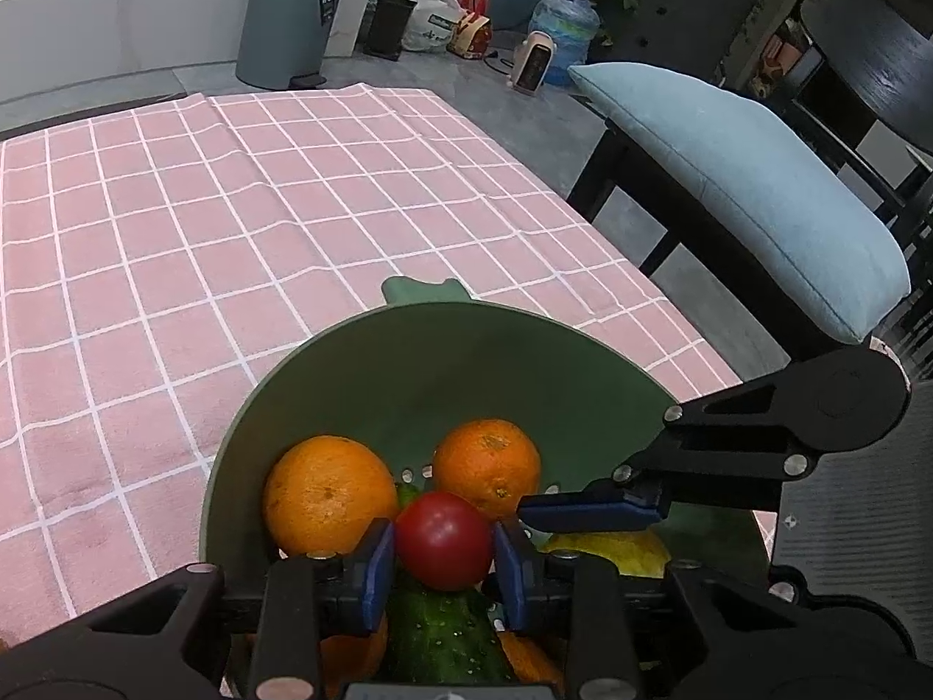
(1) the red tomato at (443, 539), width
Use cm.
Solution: About 3.1 centimeters, judging by the image.
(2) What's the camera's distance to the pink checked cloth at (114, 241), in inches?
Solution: Roughly 10.8 inches from the viewpoint.
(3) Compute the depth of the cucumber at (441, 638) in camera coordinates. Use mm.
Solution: Depth: 143 millimeters.
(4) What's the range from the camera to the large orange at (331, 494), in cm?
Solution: The large orange at (331, 494) sits about 16.4 centimeters away.
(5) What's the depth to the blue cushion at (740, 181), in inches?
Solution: Depth: 18.0 inches.
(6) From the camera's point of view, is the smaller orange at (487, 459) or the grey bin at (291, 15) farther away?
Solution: I think the grey bin.
